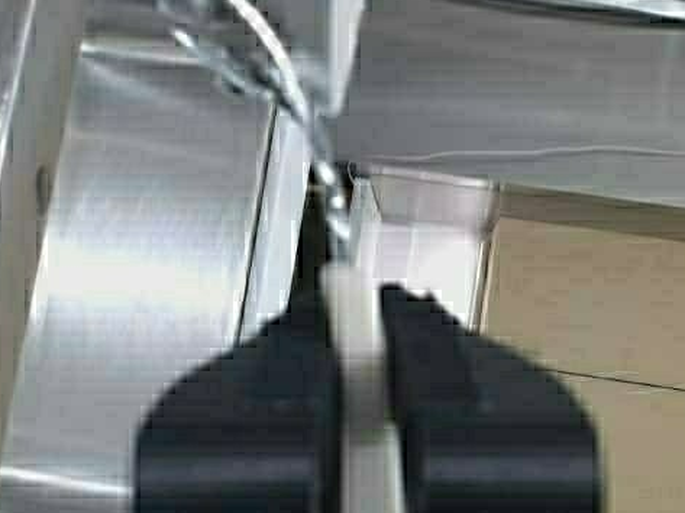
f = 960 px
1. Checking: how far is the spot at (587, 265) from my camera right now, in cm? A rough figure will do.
Close to 221 cm.
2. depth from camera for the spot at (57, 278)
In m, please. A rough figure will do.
Approximately 0.75 m.
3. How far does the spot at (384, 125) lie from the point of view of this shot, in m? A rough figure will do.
Its depth is about 1.92 m.
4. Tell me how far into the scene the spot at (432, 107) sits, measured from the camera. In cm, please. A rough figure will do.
Maybe 192 cm.
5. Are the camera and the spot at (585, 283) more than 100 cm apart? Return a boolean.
True
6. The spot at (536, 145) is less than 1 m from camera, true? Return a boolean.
False
